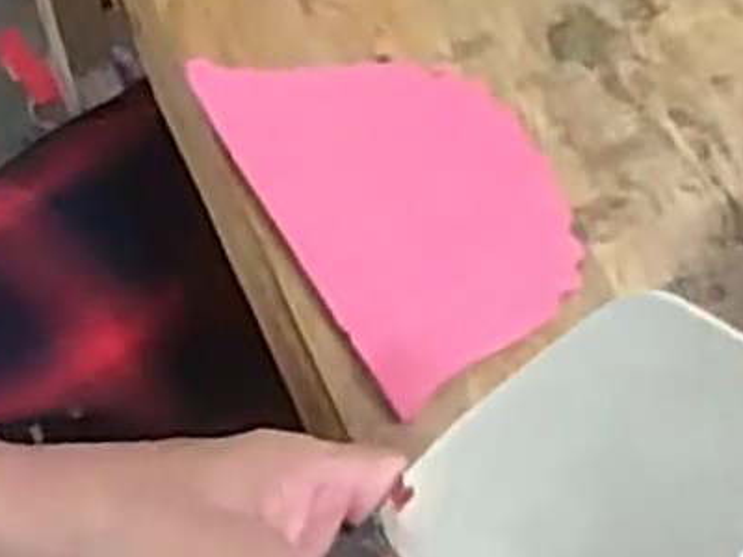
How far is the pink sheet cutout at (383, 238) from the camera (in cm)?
42.1
